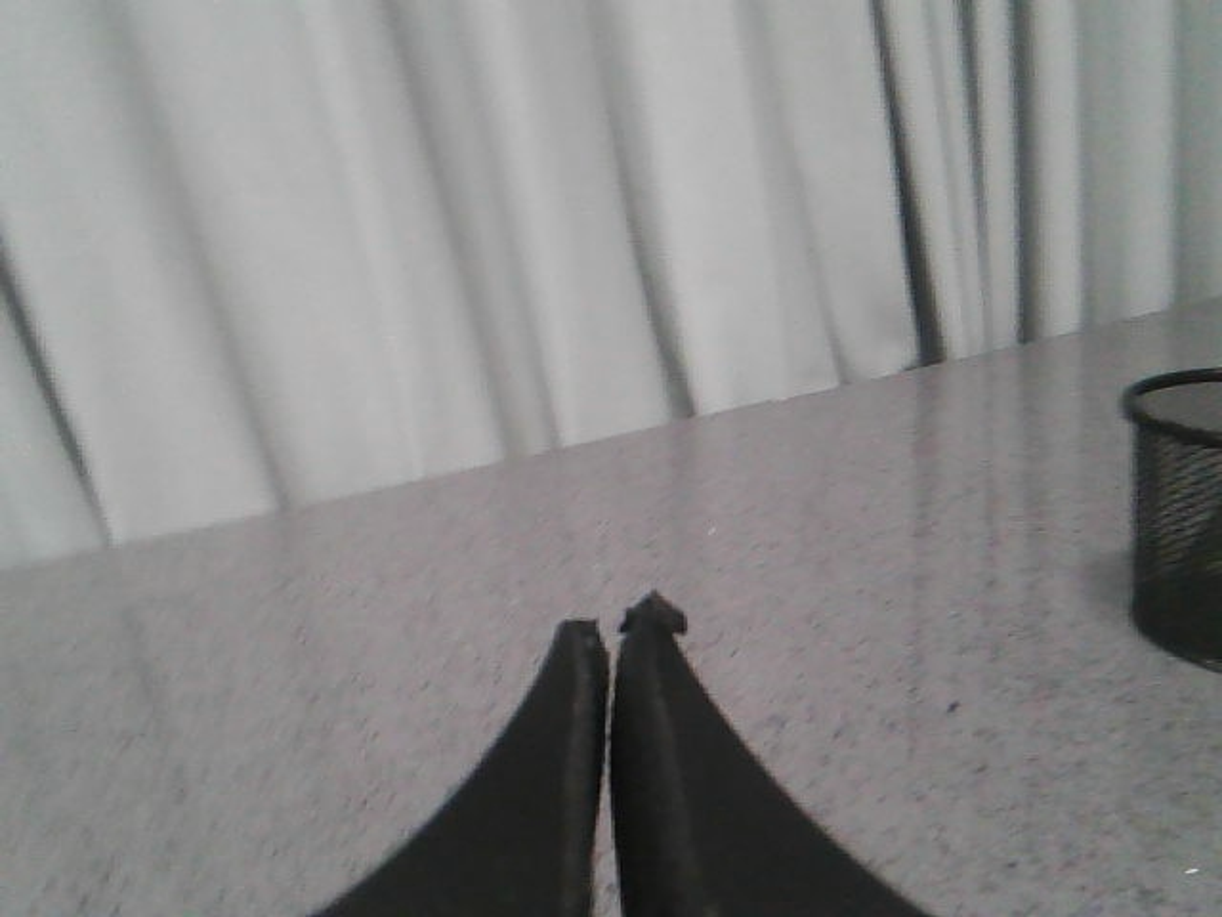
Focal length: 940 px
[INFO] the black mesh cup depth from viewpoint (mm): 396
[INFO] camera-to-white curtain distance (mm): 619
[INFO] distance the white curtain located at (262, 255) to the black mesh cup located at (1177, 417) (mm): 526
